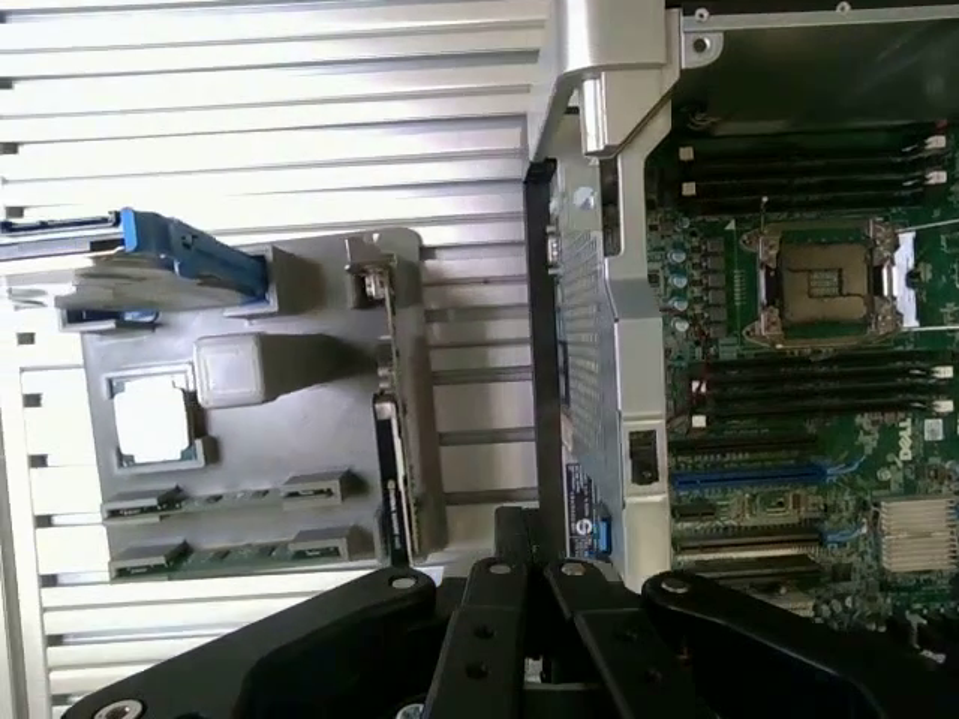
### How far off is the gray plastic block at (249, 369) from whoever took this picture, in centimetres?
23.4 centimetres.

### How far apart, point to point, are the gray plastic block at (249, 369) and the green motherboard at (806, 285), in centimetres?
32.3 centimetres.

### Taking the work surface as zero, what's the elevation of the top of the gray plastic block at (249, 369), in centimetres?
14.9 centimetres.

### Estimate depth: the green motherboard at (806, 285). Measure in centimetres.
36.0 centimetres.

